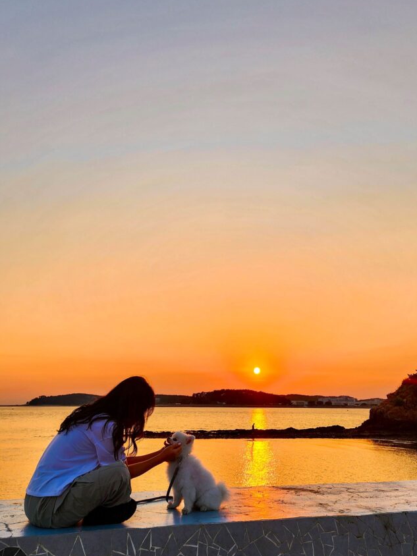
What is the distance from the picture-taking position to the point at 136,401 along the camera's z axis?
424 cm

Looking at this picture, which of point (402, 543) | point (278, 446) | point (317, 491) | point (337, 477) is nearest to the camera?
point (402, 543)

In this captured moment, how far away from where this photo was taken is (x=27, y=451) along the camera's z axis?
194 ft

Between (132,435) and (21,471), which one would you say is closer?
(132,435)

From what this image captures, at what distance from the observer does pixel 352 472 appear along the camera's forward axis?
45665mm

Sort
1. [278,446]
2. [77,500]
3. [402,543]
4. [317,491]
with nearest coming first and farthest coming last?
1. [77,500]
2. [402,543]
3. [317,491]
4. [278,446]

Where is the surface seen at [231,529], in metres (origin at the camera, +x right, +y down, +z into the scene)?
(0.17, 1.81, 4.24)

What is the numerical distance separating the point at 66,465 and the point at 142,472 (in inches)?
26.3

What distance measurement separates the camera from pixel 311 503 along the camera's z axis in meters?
4.99

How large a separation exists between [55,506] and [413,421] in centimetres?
8311

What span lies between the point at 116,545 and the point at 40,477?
699 mm

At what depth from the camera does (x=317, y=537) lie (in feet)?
14.7

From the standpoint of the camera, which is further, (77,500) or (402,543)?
(402,543)

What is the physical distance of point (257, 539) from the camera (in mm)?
4313

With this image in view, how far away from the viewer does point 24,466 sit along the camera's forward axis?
4702 cm

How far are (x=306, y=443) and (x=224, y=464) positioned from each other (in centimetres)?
2524

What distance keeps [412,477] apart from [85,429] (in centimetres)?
4385

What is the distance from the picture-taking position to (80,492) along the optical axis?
3.98 meters

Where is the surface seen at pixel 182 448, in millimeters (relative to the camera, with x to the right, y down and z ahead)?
(-207, 1348, 4613)

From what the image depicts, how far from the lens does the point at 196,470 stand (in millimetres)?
4622

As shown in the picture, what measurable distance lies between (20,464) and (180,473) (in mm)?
47749

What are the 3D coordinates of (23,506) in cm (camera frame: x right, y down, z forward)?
(-149, 184, 473)

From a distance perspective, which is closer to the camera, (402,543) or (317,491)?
(402,543)
